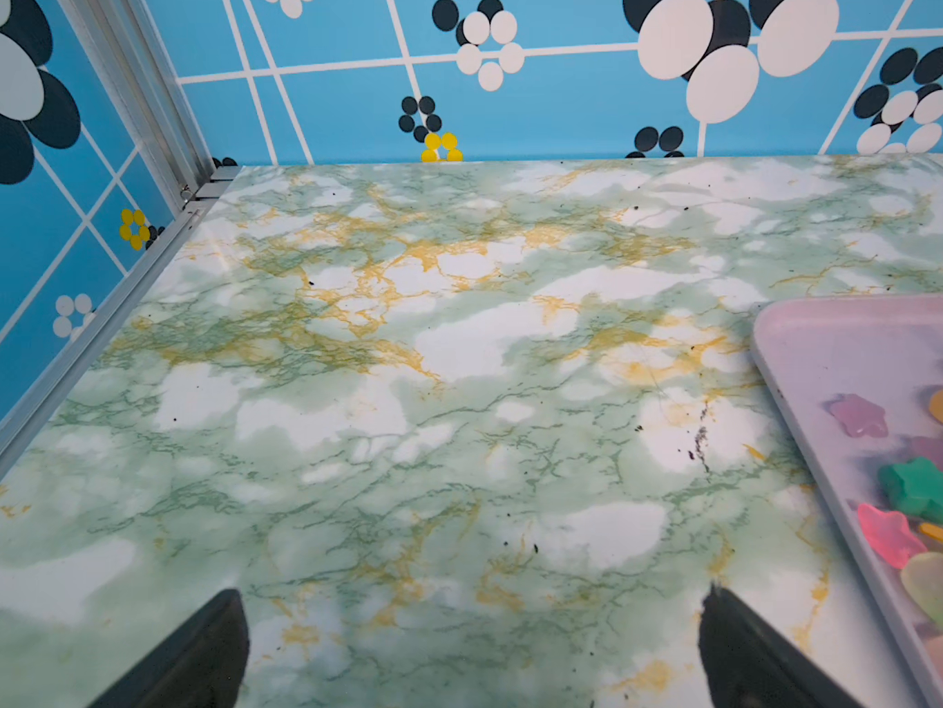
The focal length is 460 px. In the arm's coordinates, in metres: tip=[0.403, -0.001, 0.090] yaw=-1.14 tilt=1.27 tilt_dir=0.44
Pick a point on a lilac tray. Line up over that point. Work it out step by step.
Lilac tray: at (876, 345)
Where the gripper would land: (473, 704)
Offset right in the picture ≈ 0.210 m
Offset up in the picture ≈ 0.141 m
Picture right, in the arm's axes = (cos(yaw), sin(yaw)) = (cos(-1.14), sin(-1.14)) = (0.418, -0.909)
Picture up, in the arm's axes = (-sin(yaw), cos(yaw)) = (0.909, 0.418)
Move = offset right · picture right + offset up · picture up = 0.210 · (0.418, -0.909) + 0.141 · (0.909, 0.418) = (0.216, -0.132) m
New position = tip + move = (0.403, -0.001) + (0.216, -0.132) = (0.619, -0.133) m
Distance to move = √(0.216² + (-0.132)²) = 0.253 m
Lined up before the move (within 0.02 m)? 0.253 ≥ 0.02, so no
